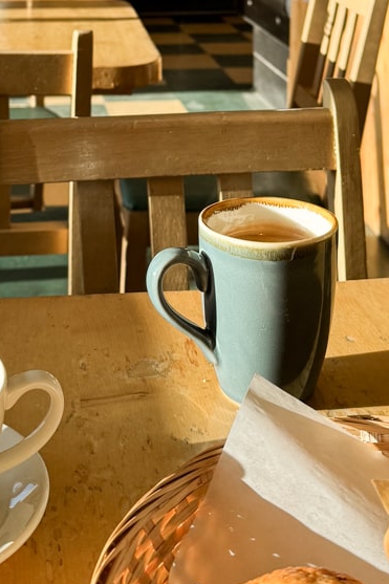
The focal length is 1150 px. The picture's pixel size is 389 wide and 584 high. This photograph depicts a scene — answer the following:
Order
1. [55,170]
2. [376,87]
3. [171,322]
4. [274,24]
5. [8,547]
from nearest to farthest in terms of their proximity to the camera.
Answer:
[8,547] < [171,322] < [55,170] < [376,87] < [274,24]

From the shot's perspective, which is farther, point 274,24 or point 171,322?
point 274,24

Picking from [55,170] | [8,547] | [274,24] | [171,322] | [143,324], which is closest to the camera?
[8,547]

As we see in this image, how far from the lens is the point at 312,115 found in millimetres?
1324

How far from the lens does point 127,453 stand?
83cm

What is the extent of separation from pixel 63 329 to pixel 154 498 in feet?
1.24

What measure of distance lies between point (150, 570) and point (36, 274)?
282cm

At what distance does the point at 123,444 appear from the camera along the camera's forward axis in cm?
85

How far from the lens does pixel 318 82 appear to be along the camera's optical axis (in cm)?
270

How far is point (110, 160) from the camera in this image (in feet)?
4.23

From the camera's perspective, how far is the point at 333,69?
255 centimetres

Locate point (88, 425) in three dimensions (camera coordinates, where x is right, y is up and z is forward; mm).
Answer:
(-80, -100, 871)

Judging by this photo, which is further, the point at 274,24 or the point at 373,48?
the point at 274,24

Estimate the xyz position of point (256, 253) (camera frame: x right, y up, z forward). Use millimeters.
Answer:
(45, 28, 828)

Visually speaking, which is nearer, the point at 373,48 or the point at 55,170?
the point at 55,170

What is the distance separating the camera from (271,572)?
0.60 meters

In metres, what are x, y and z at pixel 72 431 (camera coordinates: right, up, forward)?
(-0.09, -0.10, 0.86)

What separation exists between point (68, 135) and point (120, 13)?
2034 mm

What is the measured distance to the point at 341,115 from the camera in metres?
1.32

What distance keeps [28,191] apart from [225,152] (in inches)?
108

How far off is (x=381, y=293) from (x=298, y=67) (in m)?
1.61

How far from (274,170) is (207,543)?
74 cm

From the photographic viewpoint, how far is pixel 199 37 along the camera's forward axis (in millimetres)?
7822
